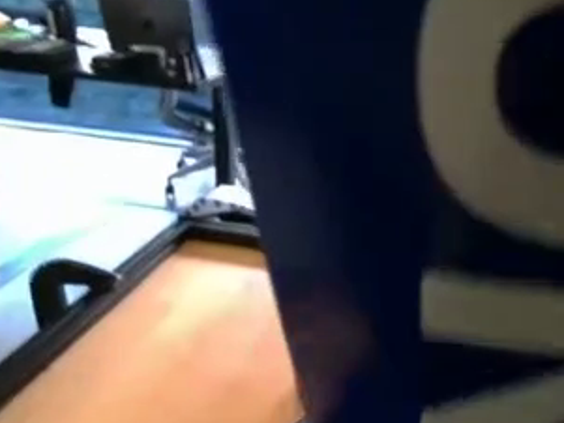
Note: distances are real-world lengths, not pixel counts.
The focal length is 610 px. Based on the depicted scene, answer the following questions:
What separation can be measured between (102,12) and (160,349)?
79.97 inches

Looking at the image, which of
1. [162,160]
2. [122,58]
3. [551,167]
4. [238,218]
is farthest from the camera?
[162,160]

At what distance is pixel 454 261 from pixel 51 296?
0.62m

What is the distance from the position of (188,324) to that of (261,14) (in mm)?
555

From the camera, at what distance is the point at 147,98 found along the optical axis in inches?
143.24

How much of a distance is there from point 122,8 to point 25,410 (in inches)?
80.12

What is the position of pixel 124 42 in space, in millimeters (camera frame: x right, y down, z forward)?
(-521, -578, 2302)

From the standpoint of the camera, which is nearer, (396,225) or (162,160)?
(396,225)

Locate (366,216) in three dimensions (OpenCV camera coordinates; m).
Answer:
(0.007, 0.000, 0.049)

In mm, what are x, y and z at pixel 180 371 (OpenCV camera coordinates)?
(-81, 132, 517)

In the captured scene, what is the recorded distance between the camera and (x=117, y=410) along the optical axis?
0.48 metres

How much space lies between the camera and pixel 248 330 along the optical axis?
57.0cm

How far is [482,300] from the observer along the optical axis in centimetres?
4.8

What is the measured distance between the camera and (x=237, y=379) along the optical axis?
506mm

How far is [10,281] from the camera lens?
241.7cm

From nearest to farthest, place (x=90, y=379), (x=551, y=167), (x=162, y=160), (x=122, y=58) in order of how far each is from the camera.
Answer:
(x=551, y=167)
(x=90, y=379)
(x=122, y=58)
(x=162, y=160)

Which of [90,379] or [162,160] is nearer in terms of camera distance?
[90,379]

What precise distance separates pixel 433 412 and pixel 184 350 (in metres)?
0.51

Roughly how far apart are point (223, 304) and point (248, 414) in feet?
0.54

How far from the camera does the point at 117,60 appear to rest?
2118mm

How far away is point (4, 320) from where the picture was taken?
2176mm

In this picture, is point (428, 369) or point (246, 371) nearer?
point (428, 369)

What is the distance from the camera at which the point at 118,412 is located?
47.3 centimetres
